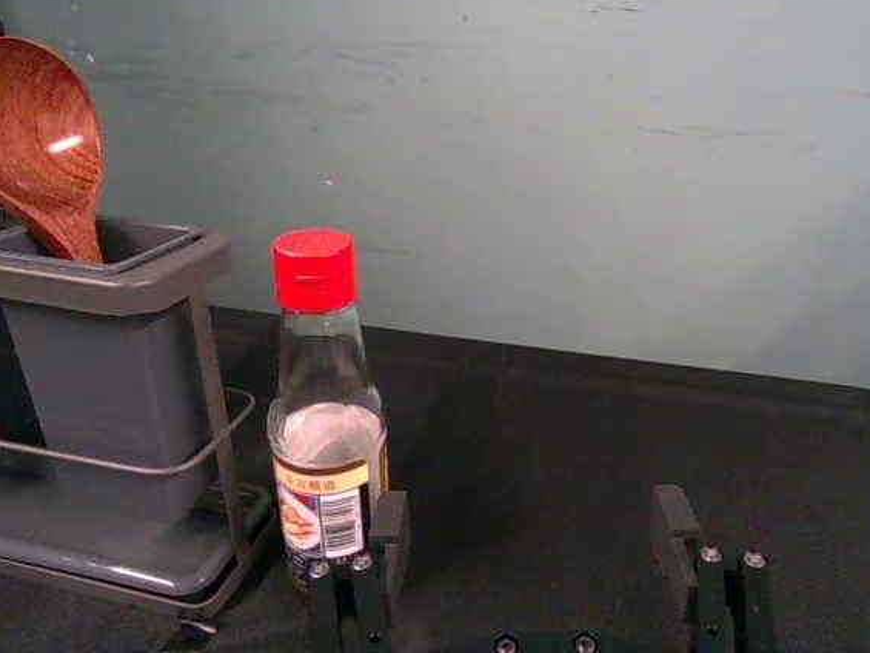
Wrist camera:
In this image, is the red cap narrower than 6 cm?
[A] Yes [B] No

[A]

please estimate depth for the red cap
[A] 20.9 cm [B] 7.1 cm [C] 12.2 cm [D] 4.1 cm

[A]

